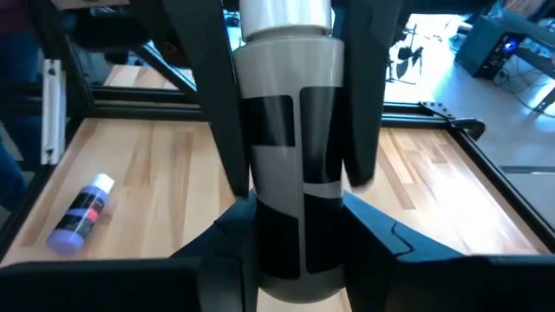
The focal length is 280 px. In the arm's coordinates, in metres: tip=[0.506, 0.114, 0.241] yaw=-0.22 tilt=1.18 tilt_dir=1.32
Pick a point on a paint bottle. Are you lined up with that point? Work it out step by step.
Paint bottle: pixel (290, 156)
Going straight down, the gripper lands at: (303, 201)
Error right in the image ~ -0.009 m
Error up in the image ~ -0.011 m (as if seen from straight overhead; perspective puts the point's pixel above the landing spot)
Image right, in the arm's axes = (cos(yaw), sin(yaw)) = (cos(-0.22), sin(-0.22)) = (0.976, -0.218)
Image up, in the arm's axes = (-sin(yaw), cos(yaw)) = (0.218, 0.976)
Move = error right * image right + error up * image up = -0.009 * (0.976, -0.218) + (-0.011) * (0.218, 0.976) = (-0.011, -0.009) m
Target = tip + move = (0.506, 0.114) + (-0.011, -0.009) = (0.495, 0.105) m
Distance to move = sqrt((-0.011)**2 + (-0.009)**2) = 0.014 m
Lined up (within 0.02 m)? 0.014 < 0.02, so yes
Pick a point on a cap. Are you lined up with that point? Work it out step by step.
Cap: pixel (286, 16)
Going straight down, the gripper lands at: (303, 201)
Error right in the image ~ -0.012 m
Error up in the image ~ 0.010 m
Image right, in the arm's axes = (cos(yaw), sin(yaw)) = (cos(-0.22), sin(-0.22)) = (0.976, -0.218)
Image up, in the arm's axes = (-sin(yaw), cos(yaw)) = (0.218, 0.976)
Move = error right * image right + error up * image up = -0.012 * (0.976, -0.218) + 0.010 * (0.218, 0.976) = (-0.010, 0.012) m
Target = tip + move = (0.506, 0.114) + (-0.010, 0.012) = (0.496, 0.126) m
Distance to move = sqrt((-0.010)**2 + 0.012**2) = 0.016 m
Lined up (within 0.02 m)? 0.016 < 0.02, so yes
